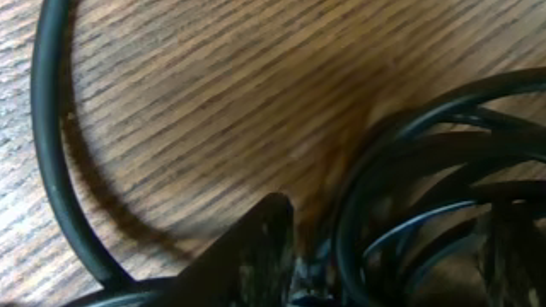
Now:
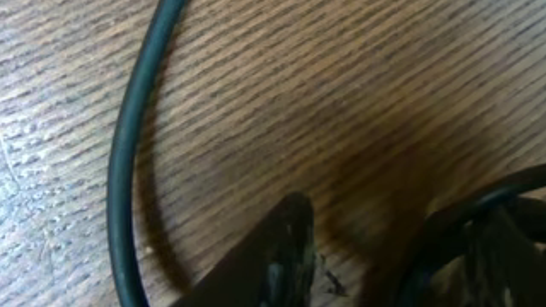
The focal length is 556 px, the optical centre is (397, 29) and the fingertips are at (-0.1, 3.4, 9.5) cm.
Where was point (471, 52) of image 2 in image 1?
out of view
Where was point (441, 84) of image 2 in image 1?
[383, 7]
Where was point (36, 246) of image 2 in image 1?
out of view
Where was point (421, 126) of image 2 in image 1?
[364, 51]
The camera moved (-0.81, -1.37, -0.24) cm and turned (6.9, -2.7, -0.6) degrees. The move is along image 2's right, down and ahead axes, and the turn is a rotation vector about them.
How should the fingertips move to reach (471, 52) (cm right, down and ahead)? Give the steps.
Match in image 1: out of view, so can't triangulate
Estimated depth ≈ 11.9 cm
Right of the camera = (x − centre x) × depth / focal length = (471 − 397) × 11.9 / 556 = 1.6 cm
Down from the camera = (y − centre y) × depth / focal length = (52 − 29) × 11.9 / 556 = 0.5 cm
From the fingertips = (right, down, depth) − fingertips = (1.6, 0.5, 11.9) − (-0.1, 3.4, 9.5) = (1.7, -2.9, 2.4) cm
Between the fingers? no
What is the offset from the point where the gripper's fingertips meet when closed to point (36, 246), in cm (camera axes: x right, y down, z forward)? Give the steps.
Match in image 1: out of view, so can't triangulate
Estimated depth ≈ 9.5 cm
Right of the camera = (x − centre x) × depth / focal length = (36 − 397) × 9.5 / 556 = -6.2 cm
Down from the camera = (y − centre y) × depth / focal length = (246 − 29) × 9.5 / 556 = 3.7 cm
From the fingertips = (right, down, depth) − fingertips = (-6.2, 3.7, 9.5) − (-0.1, 3.4, 9.5) = (-6.1, 0.3, 0.0) cm
Between the fingers? no
